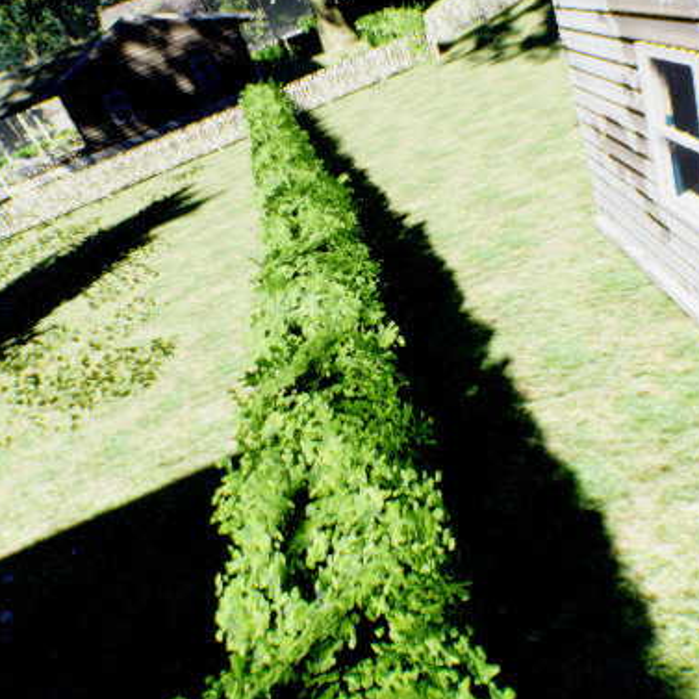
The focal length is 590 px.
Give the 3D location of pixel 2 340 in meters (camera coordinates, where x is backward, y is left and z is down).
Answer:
(-13.58, 7.70, -0.30)

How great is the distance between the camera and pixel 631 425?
5057 millimetres

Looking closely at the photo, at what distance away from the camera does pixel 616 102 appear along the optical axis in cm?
567

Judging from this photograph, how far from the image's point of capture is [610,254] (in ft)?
23.6

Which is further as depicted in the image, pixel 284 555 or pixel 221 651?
pixel 221 651

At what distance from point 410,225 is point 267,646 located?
27.7 feet

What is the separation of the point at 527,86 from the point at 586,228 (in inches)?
360

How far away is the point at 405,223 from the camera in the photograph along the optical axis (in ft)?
34.3

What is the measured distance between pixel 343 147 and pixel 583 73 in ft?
37.4

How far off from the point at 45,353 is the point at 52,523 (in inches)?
225

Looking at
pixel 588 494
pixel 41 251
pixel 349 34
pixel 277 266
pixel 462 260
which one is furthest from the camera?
pixel 349 34

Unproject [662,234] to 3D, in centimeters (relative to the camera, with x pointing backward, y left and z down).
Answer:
(-583, -319, -119)

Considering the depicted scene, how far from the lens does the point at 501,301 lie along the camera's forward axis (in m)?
7.29

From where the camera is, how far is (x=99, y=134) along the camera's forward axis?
31708 mm

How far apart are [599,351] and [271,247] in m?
3.73

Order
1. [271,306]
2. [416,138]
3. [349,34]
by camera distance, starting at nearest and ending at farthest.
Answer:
[271,306]
[416,138]
[349,34]

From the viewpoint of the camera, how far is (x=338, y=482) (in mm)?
3391

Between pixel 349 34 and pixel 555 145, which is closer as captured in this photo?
pixel 555 145

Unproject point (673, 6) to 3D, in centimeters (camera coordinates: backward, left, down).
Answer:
(-394, -236, -249)

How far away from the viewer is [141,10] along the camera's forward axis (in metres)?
64.0

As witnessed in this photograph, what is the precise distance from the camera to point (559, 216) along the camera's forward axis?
8.50 metres

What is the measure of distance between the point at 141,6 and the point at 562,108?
68122 mm
